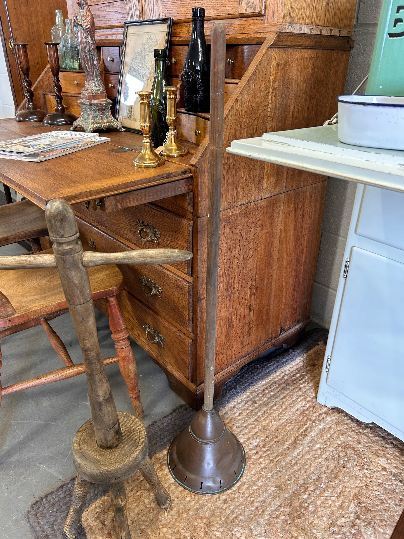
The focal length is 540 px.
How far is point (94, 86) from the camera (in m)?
1.65
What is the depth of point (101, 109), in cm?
166.2
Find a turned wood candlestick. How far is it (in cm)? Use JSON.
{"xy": [58, 90], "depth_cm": 184.1}
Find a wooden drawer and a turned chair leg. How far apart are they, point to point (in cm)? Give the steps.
Wooden drawer: pixel (143, 220), depth ≈ 151.5 cm
Turned chair leg: pixel (125, 354), depth ≈ 152.4 cm
Gap in the image plane ≈ 38.1 cm
Depth gap = 152.4 − 151.5 = 0.9 cm
Distance = √(gap in the image plane² + depth gap²) = √(38.1² + 0.9²) = 38.1 cm
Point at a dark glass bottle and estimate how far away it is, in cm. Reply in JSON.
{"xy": [197, 66], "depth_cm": 142.1}
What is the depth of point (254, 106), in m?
1.35
